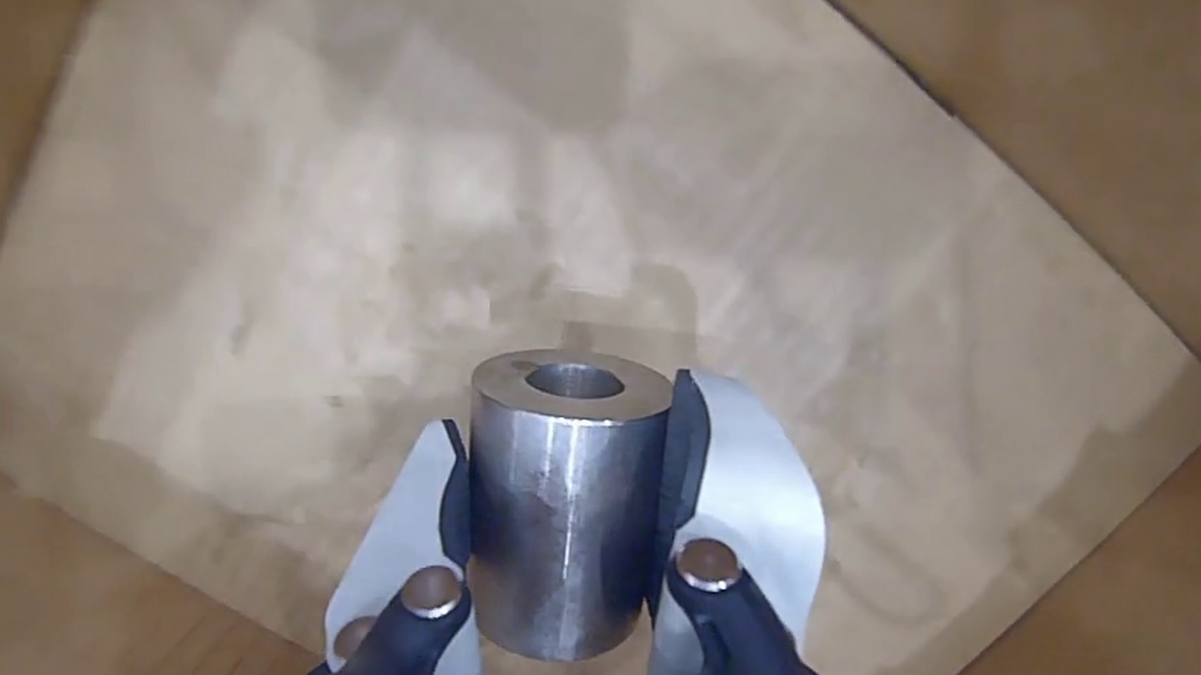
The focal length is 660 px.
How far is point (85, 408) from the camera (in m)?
0.214
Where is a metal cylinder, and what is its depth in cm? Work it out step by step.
Location: (569, 432)
Opposite edges: (471, 498), (655, 514)
Size in the image = √((655 − 471)² + (514 − 498)²) = 185 px
Actual size ≈ 3.3 cm
Depth = focal length × actual size ÷ size in the image = 660 × 3.3 ÷ 185 = 11.8 cm
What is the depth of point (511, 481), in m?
0.111
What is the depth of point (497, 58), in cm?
18.1
